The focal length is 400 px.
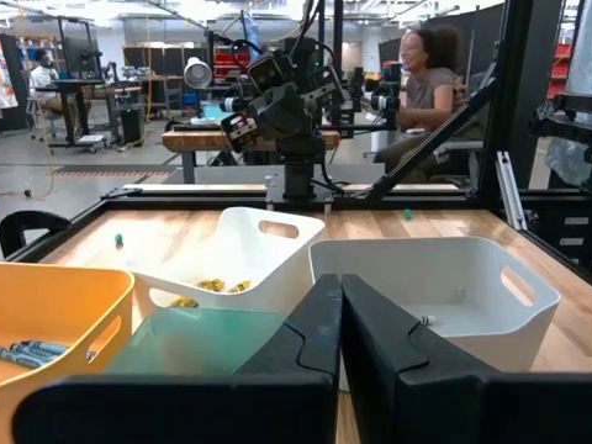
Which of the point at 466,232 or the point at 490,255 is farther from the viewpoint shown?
the point at 466,232

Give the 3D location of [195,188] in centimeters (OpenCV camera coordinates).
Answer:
(-21.4, -7.2, 86.0)

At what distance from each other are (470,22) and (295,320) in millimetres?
4454

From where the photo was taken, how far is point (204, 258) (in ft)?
1.650

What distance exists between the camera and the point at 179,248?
60.3cm

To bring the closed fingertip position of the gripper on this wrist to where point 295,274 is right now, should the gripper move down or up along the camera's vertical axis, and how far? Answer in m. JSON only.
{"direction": "down", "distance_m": 0.031}

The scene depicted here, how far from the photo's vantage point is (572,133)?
0.724 meters

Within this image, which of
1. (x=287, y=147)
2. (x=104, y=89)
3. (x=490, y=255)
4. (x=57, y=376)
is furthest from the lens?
(x=104, y=89)

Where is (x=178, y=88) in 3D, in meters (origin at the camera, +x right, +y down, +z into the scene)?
(-1.529, -1.740, 5.229)

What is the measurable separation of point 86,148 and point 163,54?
150.3cm

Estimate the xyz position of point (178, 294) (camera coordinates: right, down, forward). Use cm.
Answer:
(-9.9, 6.1, 33.7)

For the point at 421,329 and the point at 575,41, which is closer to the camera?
the point at 421,329

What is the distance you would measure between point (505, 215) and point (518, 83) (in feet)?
0.768

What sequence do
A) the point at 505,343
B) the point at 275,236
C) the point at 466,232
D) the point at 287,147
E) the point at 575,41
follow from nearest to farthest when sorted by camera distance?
the point at 505,343 → the point at 275,236 → the point at 466,232 → the point at 287,147 → the point at 575,41

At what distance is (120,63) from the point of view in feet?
16.690

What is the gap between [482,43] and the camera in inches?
143.92

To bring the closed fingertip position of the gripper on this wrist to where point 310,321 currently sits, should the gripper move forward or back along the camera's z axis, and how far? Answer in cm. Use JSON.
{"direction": "back", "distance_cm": 3.4}

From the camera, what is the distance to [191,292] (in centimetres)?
33.6

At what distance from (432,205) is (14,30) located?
5.972m

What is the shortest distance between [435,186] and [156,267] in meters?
0.591

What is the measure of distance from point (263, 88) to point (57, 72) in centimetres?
541.0

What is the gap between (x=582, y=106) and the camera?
700mm

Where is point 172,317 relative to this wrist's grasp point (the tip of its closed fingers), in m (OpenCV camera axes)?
(-0.116, 0.060, 0.226)

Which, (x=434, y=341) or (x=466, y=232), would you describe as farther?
(x=466, y=232)

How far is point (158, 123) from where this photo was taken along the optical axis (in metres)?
5.493

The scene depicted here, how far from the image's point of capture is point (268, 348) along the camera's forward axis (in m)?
0.065

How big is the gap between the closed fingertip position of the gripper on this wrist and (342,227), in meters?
0.576
